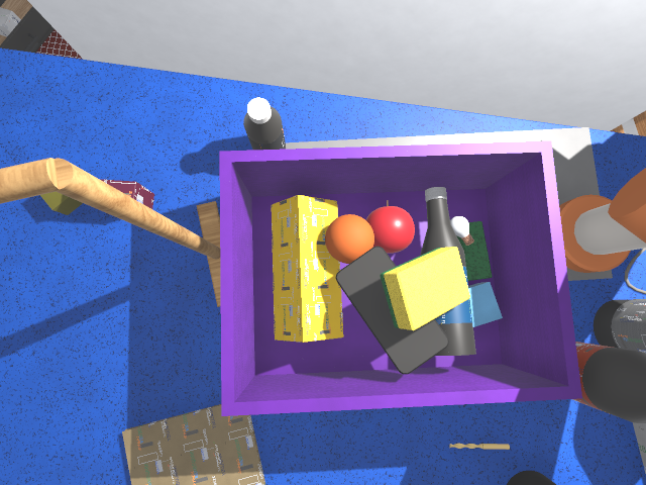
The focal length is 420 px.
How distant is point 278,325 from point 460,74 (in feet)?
2.912

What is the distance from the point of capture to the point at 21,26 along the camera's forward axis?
4.760 ft

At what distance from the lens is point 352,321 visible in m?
0.638

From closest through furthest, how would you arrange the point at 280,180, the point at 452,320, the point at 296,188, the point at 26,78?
the point at 452,320 → the point at 280,180 → the point at 296,188 → the point at 26,78

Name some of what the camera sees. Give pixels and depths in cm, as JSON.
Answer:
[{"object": "bottle", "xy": [263, 125], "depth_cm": 55.7}, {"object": "bulb", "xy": [461, 229], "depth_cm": 60.0}, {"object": "box", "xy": [305, 271], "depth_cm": 55.5}, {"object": "sponge", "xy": [425, 287], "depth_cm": 48.1}]

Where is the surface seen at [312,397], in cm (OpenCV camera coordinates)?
(-1.2, 17.2, 46.6)

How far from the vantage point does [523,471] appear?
61.6cm

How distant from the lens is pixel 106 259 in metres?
0.645

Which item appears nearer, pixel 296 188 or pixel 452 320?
pixel 452 320

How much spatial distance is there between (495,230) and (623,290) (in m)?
0.228

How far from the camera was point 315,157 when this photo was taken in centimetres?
49.9

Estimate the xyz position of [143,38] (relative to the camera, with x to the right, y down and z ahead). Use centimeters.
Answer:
(-49.2, -55.8, 115.1)

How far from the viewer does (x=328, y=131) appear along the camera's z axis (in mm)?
682

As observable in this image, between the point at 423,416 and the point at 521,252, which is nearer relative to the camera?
the point at 521,252

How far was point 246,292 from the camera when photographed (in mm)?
575

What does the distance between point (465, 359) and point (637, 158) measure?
43.8cm

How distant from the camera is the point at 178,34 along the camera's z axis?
3.645 feet

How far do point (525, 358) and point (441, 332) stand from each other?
0.467ft
